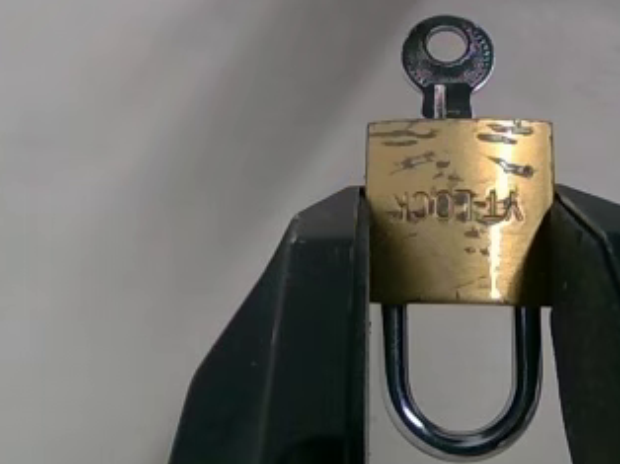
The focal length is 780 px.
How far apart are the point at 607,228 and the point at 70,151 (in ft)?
0.504

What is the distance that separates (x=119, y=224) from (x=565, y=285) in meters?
0.127

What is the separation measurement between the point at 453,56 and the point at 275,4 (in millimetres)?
147

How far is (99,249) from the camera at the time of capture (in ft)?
0.610

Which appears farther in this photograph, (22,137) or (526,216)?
(22,137)

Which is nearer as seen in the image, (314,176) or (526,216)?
(526,216)

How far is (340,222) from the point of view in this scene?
8.8cm

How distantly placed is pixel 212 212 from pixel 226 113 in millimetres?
33

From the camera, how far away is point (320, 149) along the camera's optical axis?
0.678 feet

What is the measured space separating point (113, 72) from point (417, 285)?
15.1 cm

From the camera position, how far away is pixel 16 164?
199mm

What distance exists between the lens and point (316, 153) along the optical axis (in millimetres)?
206

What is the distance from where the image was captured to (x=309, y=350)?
0.233ft

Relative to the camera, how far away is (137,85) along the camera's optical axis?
0.713ft

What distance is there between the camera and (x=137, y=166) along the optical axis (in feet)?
0.658

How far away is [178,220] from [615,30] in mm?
153

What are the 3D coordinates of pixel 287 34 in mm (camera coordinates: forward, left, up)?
(233, 7, 60)

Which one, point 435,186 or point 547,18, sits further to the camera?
point 547,18

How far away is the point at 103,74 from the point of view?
0.219 meters

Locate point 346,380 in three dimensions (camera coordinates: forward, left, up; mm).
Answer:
(68, -3, -13)

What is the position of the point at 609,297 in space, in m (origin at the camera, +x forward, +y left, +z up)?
(0.074, -0.029, -0.006)
